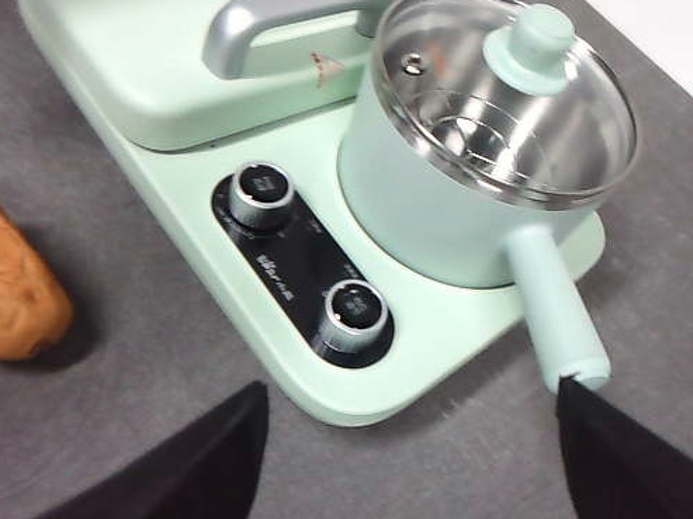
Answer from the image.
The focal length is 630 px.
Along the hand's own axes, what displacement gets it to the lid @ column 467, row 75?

0.034 m to the right, 0.030 m up, 0.296 m forward

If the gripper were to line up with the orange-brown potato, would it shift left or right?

left

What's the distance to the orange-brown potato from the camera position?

0.299 m

